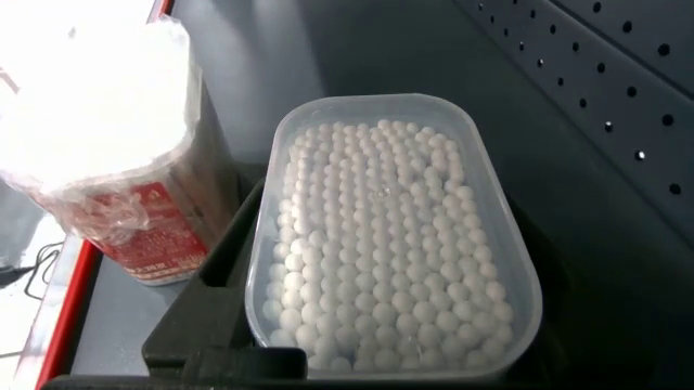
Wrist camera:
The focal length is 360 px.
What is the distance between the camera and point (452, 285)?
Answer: approx. 8.2 centimeters
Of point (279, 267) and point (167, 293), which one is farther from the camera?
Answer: point (167, 293)
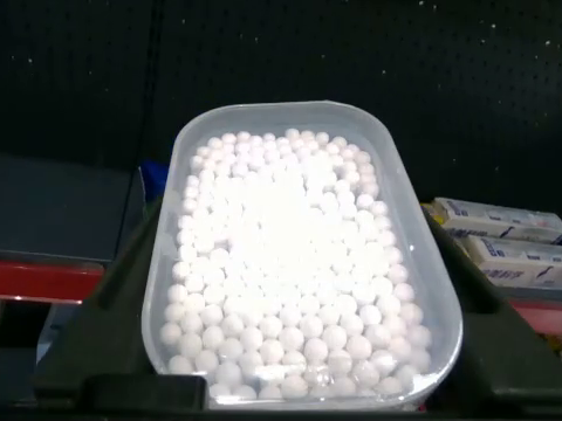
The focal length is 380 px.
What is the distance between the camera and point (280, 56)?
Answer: approx. 55.2 centimeters
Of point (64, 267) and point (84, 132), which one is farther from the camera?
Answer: point (84, 132)
